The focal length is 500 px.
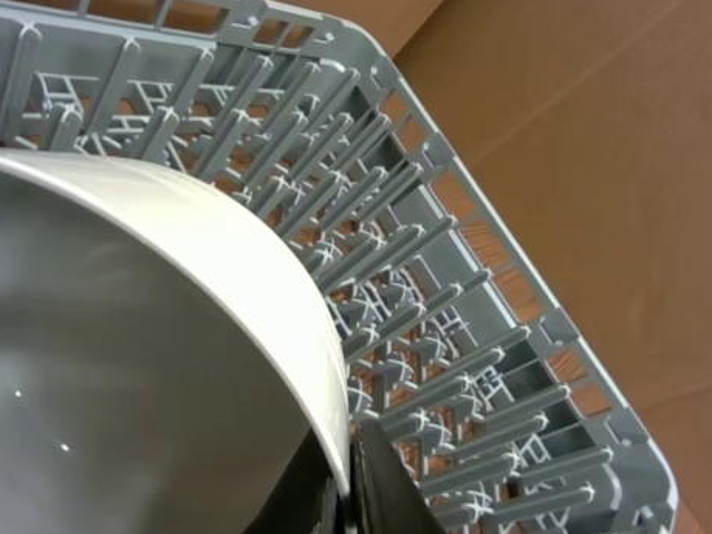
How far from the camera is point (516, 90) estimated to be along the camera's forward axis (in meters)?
0.622

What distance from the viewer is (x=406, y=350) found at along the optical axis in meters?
0.416

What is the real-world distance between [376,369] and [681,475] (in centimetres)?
45.5

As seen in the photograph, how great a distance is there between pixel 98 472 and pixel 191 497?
2.7 centimetres

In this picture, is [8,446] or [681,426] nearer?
[8,446]

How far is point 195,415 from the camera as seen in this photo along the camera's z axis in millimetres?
139

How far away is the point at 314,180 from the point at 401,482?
1.362 ft

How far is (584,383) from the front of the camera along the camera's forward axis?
1.372ft

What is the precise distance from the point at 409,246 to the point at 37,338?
13.05 inches

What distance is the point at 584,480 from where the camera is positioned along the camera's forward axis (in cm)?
40.6

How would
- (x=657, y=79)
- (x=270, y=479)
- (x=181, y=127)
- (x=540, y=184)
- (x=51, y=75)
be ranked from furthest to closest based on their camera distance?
(x=540, y=184) > (x=657, y=79) > (x=181, y=127) > (x=51, y=75) > (x=270, y=479)

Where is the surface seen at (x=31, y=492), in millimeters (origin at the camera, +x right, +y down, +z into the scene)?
(-84, 59, 128)

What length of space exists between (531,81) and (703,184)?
221 millimetres

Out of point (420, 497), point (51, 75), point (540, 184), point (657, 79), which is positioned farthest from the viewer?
point (540, 184)

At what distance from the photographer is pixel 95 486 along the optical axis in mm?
134

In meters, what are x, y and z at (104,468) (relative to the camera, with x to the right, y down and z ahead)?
(-0.069, 0.056, 0.137)

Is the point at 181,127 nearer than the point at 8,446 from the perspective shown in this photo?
No

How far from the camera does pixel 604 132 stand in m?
0.573

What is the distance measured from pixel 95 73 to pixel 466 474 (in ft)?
1.209

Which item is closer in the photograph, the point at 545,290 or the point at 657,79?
the point at 545,290

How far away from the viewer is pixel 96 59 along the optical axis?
32.7 centimetres

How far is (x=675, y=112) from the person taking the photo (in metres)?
0.528

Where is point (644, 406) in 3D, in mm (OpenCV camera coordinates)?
(341, 165, 598)
